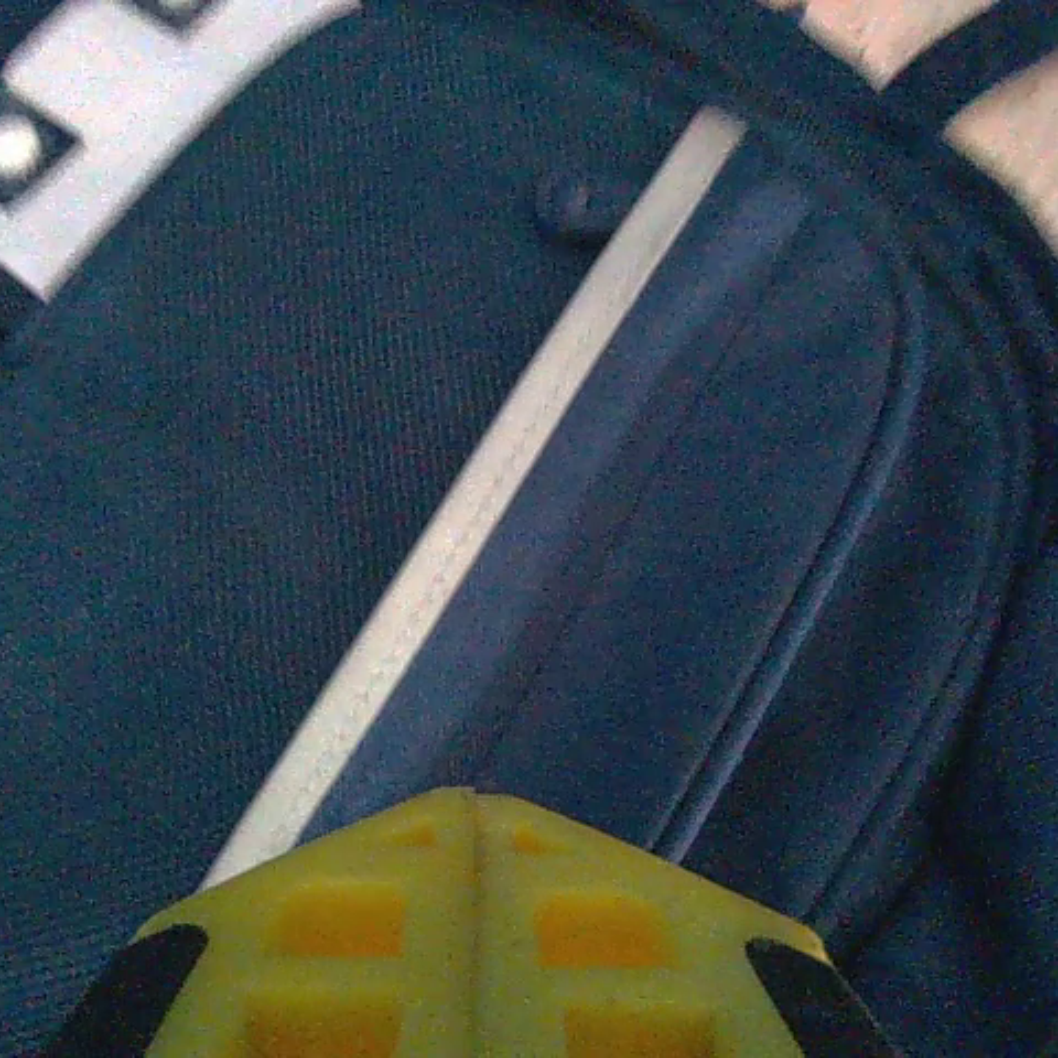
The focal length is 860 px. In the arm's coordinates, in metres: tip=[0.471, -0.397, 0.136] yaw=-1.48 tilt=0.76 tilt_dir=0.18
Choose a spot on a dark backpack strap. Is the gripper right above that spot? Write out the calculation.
Dark backpack strap: pixel (1015, 34)
Going straight down, the gripper lands at: (499, 825)
Offset right in the image ≈ 0.145 m
Offset up in the image ≈ 0.209 m
Image right, in the arm's axes = (cos(yaw), sin(yaw)) = (cos(-1.48), sin(-1.48)) = (0.091, -0.996)
Image up, in the arm's axes = (-sin(yaw), cos(yaw)) = (0.996, 0.091)
Move = offset right * image right + offset up * image up = 0.145 * (0.091, -0.996) + 0.209 * (0.996, 0.091) = (0.221, -0.125) m
Goal = tip + move = (0.471, -0.397) + (0.221, -0.125) = (0.692, -0.522) m
Length of the move = sqrt(0.221^2 + (-0.125)^2) = 0.254 m
Lined up (within 0.02 m)? 0.254 >= 0.02, so no
